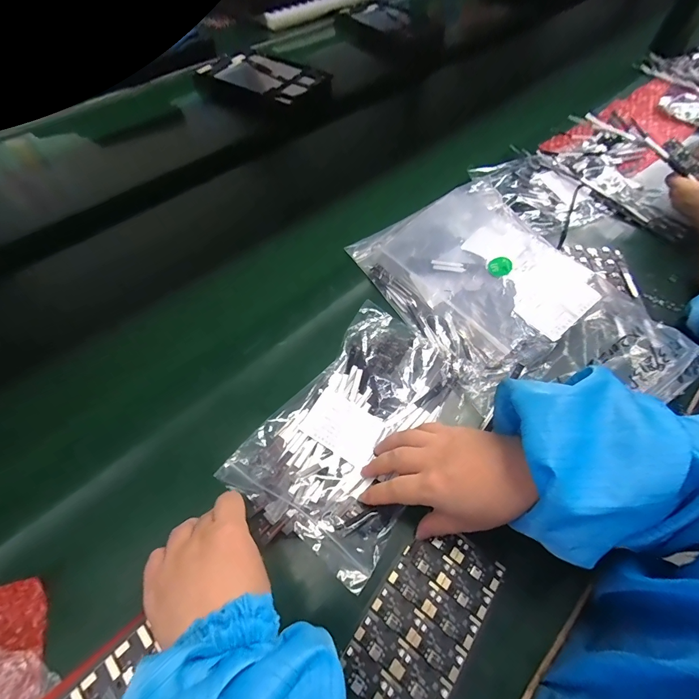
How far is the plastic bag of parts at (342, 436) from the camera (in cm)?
33.4
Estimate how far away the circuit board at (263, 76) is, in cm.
73.2
